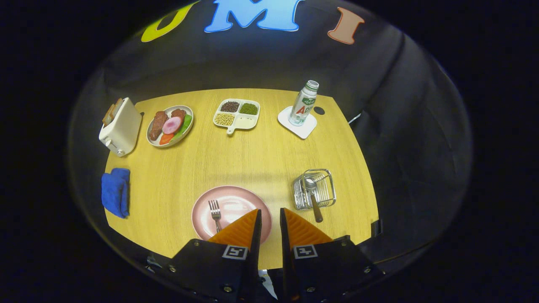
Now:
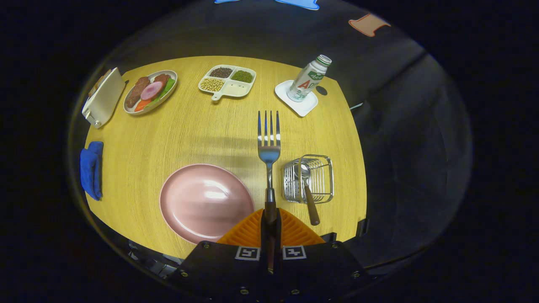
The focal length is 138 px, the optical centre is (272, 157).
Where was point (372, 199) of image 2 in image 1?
[385, 202]
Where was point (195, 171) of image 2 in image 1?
[220, 192]
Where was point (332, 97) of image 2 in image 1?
[329, 115]
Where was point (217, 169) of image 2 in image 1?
[239, 189]
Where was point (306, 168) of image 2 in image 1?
[312, 181]
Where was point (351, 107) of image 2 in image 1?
[350, 121]
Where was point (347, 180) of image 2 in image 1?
[353, 188]
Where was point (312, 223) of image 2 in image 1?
[315, 221]
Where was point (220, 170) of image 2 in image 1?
[240, 189]
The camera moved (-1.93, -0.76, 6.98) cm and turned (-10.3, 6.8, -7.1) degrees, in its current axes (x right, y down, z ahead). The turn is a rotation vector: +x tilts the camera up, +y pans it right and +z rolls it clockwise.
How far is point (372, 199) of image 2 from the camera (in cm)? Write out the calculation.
Same point in image 1: (385, 202)
Lens distortion: too large to triangulate
Estimated depth ≈ 54.1 cm
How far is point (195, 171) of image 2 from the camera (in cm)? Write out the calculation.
Same point in image 1: (220, 192)
Lens distortion: too large to triangulate
Estimated depth ≈ 25.2 cm
